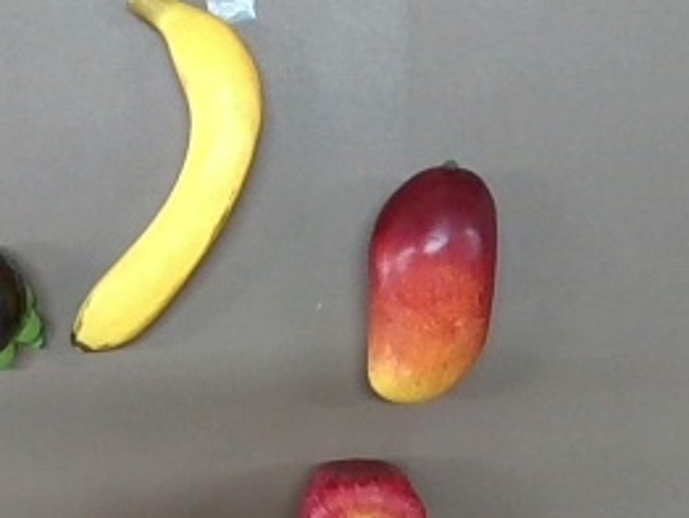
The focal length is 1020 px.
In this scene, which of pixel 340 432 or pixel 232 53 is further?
pixel 340 432

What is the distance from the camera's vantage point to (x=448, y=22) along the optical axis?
0.55 meters

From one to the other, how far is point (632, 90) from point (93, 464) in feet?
1.16

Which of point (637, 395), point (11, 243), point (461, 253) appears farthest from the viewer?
point (637, 395)

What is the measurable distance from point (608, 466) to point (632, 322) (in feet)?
0.27

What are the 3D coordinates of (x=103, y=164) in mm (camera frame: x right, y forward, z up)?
(-129, 538, 50)

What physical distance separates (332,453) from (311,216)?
131 millimetres

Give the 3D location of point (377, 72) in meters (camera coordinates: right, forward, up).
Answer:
(0.016, 0.545, 0.097)

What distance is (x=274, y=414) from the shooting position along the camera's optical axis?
0.56 m

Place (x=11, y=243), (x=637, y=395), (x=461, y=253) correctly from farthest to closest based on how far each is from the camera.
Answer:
(x=637, y=395), (x=11, y=243), (x=461, y=253)

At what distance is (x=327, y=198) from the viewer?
549 millimetres

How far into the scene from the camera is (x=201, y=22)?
51.4 centimetres

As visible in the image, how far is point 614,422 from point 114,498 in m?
0.28

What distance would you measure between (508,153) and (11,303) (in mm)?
271

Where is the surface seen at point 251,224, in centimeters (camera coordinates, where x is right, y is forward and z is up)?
(-5.1, 54.7, 1.8)

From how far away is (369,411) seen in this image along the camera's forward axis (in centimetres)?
56.2

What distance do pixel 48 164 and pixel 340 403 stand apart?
204 millimetres

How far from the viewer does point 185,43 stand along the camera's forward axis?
51.1cm

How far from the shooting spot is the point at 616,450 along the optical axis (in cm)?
57.5

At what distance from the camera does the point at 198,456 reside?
557 mm

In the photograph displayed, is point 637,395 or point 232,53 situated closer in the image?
point 232,53

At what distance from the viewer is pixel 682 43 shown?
1.823ft

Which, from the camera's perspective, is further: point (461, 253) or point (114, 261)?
point (114, 261)
